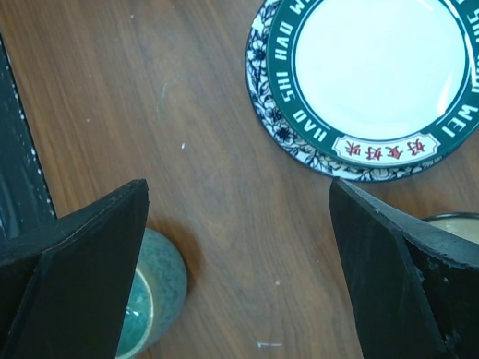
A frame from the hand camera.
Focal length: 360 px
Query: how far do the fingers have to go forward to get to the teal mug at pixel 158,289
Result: 0.013m
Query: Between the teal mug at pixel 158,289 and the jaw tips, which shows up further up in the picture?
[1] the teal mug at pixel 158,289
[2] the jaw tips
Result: 2
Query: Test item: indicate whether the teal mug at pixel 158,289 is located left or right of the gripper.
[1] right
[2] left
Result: 2
